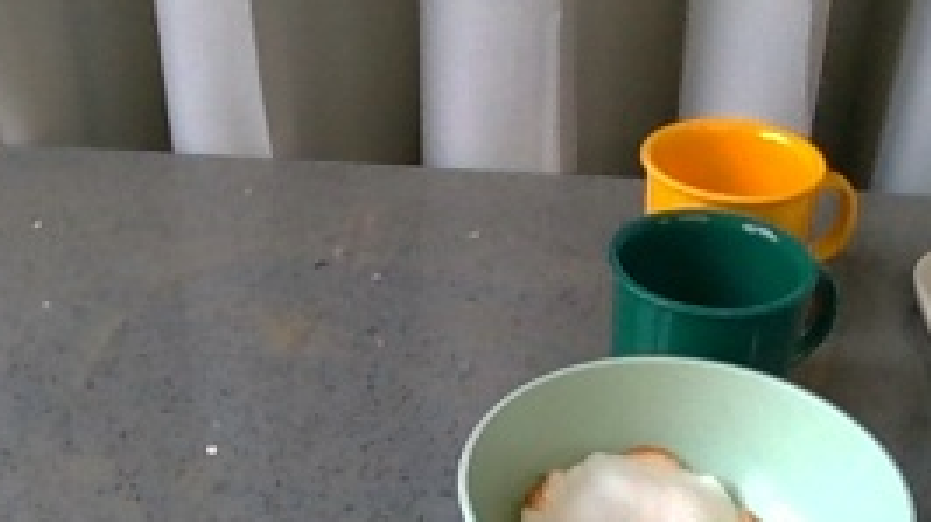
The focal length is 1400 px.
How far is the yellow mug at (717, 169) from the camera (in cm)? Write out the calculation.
True span ≈ 9.4 cm
Opposite edges: (642, 149), (854, 206)
Apparent span = √((854 − 642)² + (206 − 149)²) = 220 px
Depth = focal length × true span / apparent span = 1400 × 9.4 / 220 = 59.8 cm
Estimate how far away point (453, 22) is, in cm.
67.2
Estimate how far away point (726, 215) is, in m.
0.53
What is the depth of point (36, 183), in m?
0.70
